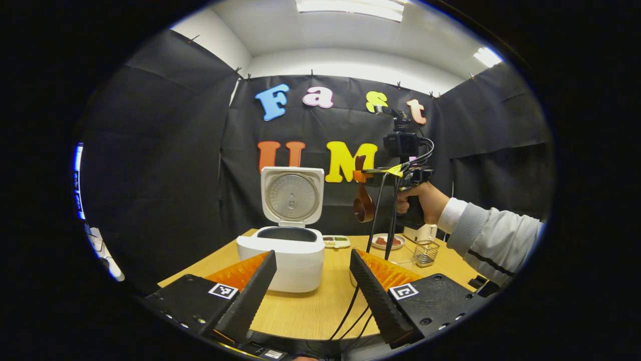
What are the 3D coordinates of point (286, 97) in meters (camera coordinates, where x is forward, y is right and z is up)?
(0.996, -0.240, 0.710)

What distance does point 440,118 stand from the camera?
962mm

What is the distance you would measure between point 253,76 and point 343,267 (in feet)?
5.532

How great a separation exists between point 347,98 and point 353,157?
520mm

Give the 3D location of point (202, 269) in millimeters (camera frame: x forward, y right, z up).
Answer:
(325, -368, -310)

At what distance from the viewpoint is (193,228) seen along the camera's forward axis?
26.46 inches

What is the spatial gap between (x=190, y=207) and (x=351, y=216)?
3.232 ft

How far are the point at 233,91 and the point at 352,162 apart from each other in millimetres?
1066

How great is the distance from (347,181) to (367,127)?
1.525 feet

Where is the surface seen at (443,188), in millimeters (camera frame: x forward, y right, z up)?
(927, 917, -49)

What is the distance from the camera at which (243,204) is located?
0.936 m

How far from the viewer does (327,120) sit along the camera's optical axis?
1003mm

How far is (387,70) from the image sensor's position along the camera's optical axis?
1.129 m

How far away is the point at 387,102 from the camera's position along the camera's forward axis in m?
1.044

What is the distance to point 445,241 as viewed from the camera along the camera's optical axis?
35.38 inches

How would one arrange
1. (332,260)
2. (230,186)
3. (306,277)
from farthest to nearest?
(230,186), (332,260), (306,277)

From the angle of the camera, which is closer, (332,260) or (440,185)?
(332,260)

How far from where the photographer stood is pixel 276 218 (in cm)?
57.8

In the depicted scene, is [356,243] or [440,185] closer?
[356,243]

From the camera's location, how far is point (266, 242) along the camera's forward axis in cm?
33.2

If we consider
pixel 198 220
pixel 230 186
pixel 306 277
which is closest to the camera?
pixel 306 277

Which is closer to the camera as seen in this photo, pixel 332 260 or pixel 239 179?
pixel 332 260

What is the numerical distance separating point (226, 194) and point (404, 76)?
203.7 cm
